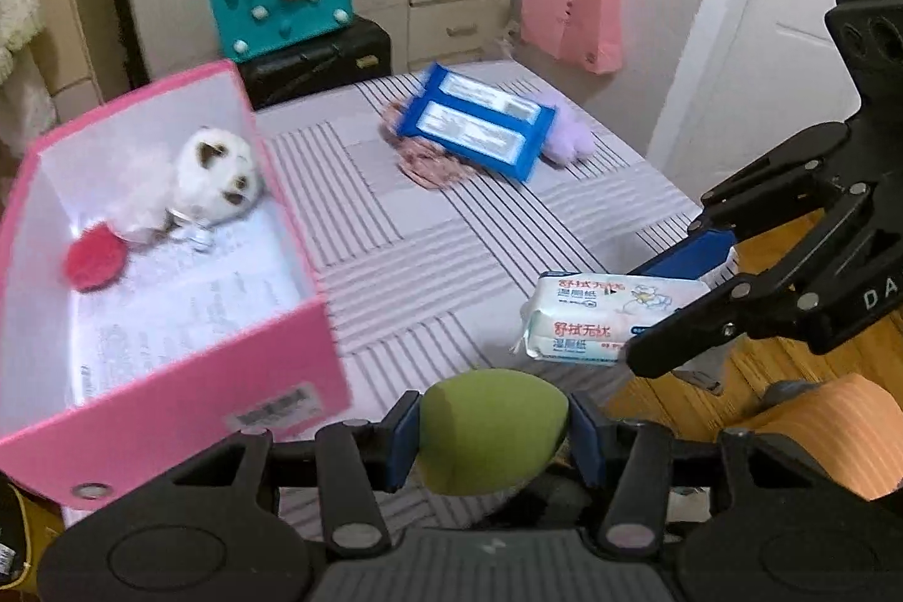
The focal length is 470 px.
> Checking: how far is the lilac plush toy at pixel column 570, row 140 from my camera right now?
Approx. 419 millimeters.
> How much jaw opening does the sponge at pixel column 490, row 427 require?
Approx. 41 millimeters.
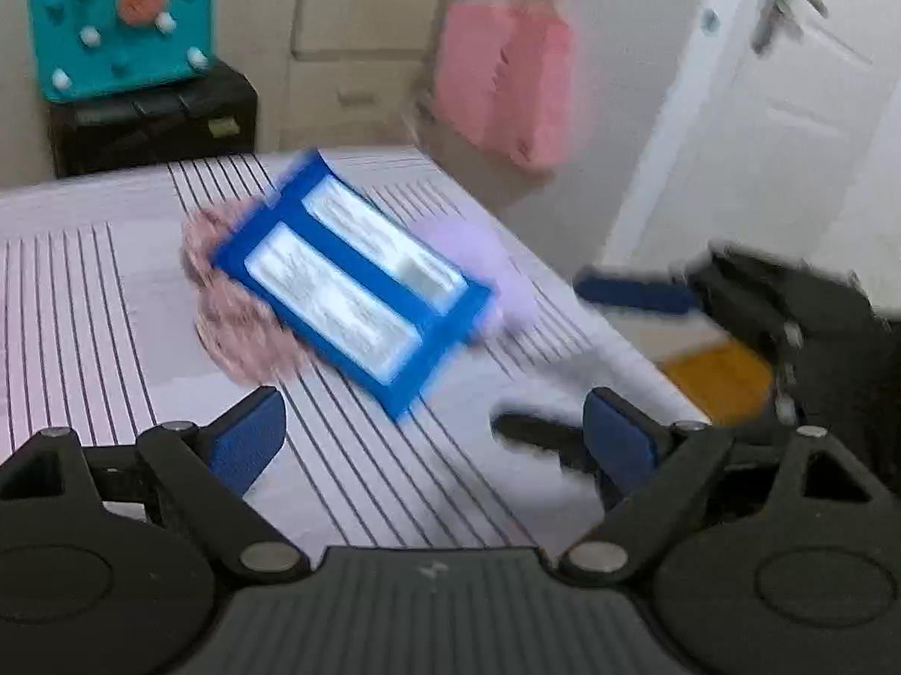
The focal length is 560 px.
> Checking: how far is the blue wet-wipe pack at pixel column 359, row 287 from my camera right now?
Approx. 274 millimeters.
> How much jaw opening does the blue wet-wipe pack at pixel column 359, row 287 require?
Approx. 75 millimeters.
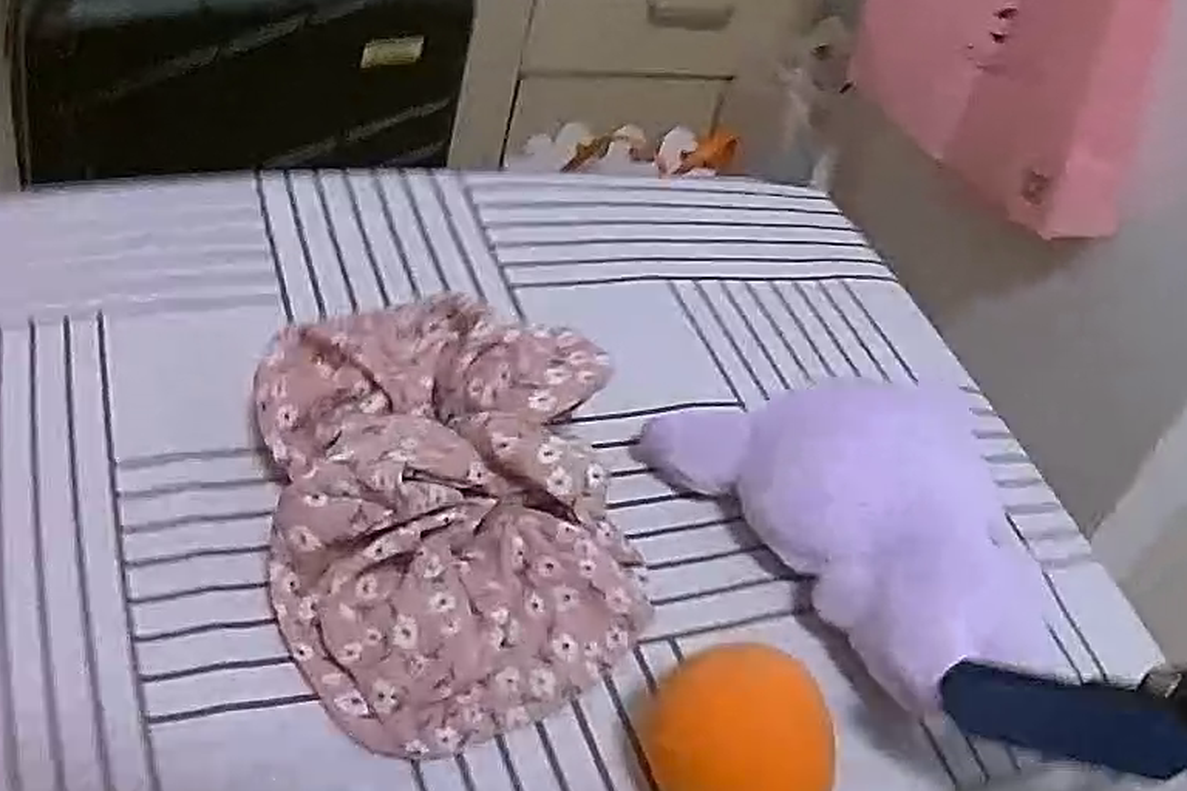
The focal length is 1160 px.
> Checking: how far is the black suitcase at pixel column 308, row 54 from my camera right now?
Approx. 768 millimeters.
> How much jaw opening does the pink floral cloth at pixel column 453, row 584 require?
Approx. 77 millimeters.
